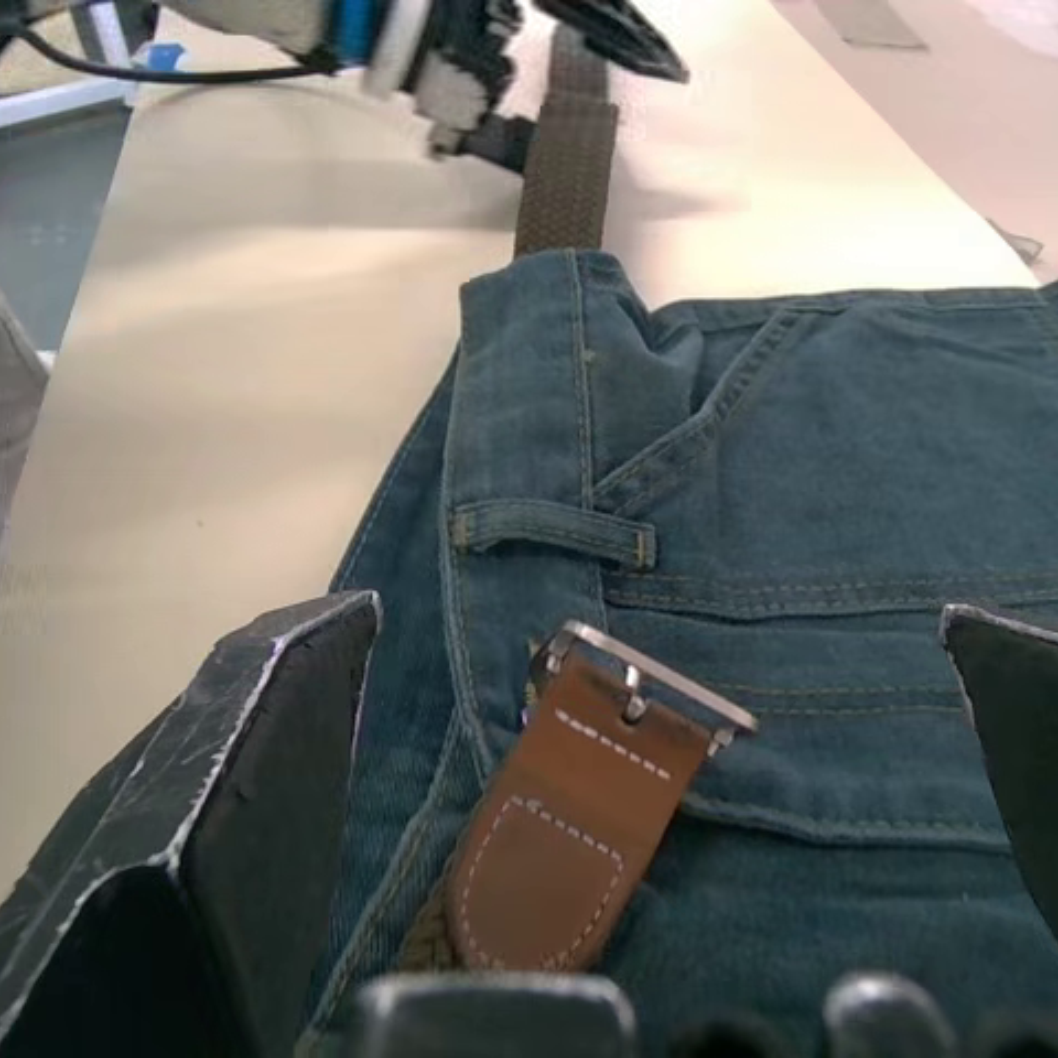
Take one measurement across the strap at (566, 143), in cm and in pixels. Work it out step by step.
Actual span ≈ 2.6 cm
Opposite edges: (534, 139), (610, 150)
Apparent span = √((610 − 534)² + (150 − 139)²) = 77 px
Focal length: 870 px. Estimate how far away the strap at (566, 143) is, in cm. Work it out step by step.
Distance = focal length × actual span ÷ apparent span = 870 × 2.6 ÷ 77 = 29.4 cm
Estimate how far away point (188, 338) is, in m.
0.292
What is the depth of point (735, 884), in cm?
17.5
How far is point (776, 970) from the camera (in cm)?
16.5
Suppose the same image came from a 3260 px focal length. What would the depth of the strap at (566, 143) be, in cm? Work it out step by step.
Distance = focal length × actual span ÷ apparent span = 3260 × 2.6 ÷ 77 = 110.1 cm
